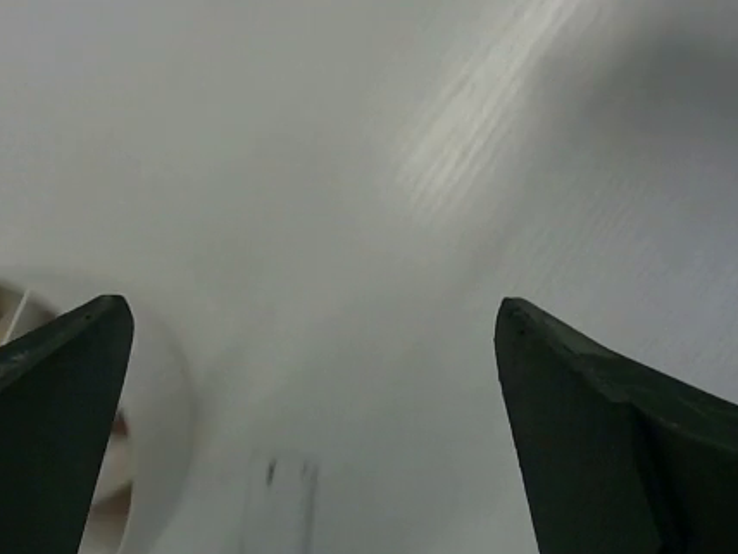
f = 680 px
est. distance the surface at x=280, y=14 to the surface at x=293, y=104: 45 mm
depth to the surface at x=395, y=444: 327 mm
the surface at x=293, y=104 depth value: 323 mm
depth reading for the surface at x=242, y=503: 332 mm
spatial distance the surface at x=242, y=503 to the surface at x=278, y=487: 20 mm
